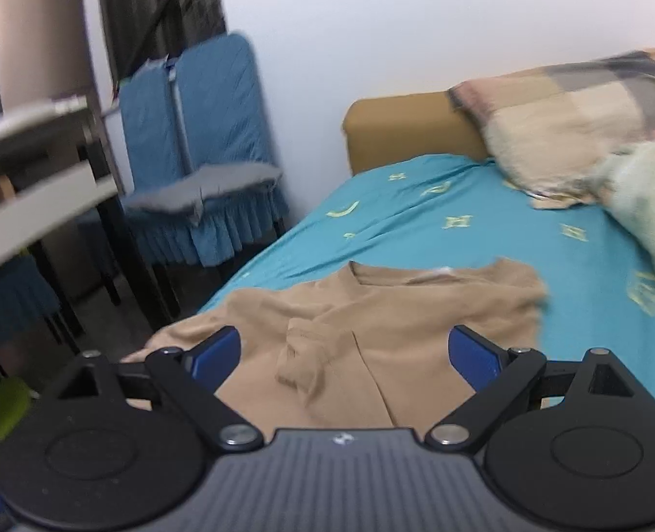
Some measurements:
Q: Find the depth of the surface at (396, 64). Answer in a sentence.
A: The surface at (396, 64) has a depth from the camera of 36.6 inches.
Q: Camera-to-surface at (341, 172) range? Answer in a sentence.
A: The camera depth at the surface at (341, 172) is 46.5 inches.
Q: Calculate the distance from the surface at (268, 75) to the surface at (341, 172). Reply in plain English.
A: Straight-line distance, the surface at (268, 75) to the surface at (341, 172): 17.0 inches.
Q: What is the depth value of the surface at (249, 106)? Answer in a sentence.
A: The photo places the surface at (249, 106) at a depth of 45.1 inches.
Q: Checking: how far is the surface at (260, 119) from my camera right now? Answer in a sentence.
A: As far as I can tell, the surface at (260, 119) is 46.4 inches from the camera.
